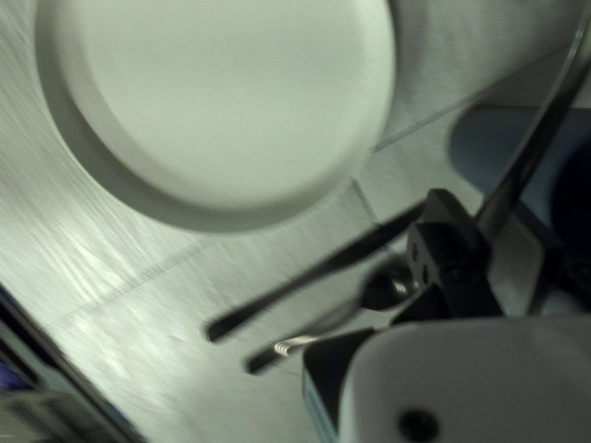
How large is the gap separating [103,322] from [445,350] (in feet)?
1.259

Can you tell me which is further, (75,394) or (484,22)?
(75,394)

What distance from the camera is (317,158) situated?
14.36 inches

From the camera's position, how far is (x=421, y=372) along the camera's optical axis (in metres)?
0.075

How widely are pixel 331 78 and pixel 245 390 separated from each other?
1.003 feet

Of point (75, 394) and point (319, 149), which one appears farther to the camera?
point (75, 394)

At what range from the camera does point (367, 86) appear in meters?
0.344

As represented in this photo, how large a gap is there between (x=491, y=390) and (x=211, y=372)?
0.393 metres

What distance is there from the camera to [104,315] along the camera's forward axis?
1.300 ft

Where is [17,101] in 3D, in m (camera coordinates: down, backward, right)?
(-0.090, -0.328, -0.209)

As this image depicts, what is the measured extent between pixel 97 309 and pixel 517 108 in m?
0.382

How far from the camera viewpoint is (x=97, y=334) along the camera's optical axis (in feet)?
1.320

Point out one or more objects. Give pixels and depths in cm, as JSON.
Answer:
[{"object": "blue cup", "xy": [493, 135], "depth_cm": 30.6}]

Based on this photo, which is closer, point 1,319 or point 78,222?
point 78,222

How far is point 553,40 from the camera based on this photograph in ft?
1.168

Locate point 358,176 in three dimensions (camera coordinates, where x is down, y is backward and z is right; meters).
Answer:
(-0.038, -0.376, 0.054)

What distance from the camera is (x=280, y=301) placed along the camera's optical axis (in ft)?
1.342

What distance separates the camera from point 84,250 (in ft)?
1.225
